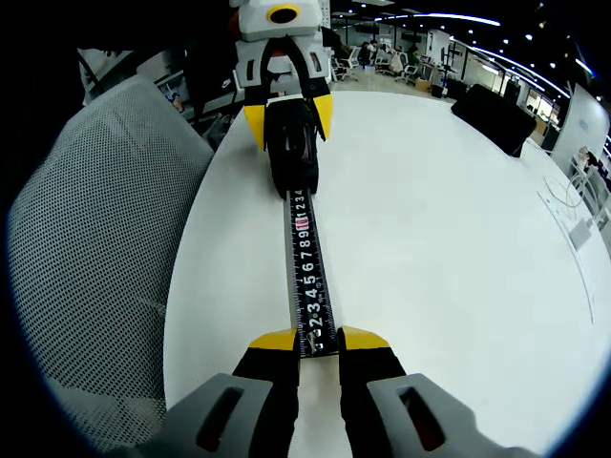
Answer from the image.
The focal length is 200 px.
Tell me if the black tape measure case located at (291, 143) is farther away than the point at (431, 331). Yep
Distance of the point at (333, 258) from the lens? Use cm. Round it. 16cm
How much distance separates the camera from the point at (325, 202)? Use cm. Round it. 19cm
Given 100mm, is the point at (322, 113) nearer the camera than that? Nope
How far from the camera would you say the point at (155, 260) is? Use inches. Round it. 7in
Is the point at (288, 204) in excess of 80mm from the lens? Yep
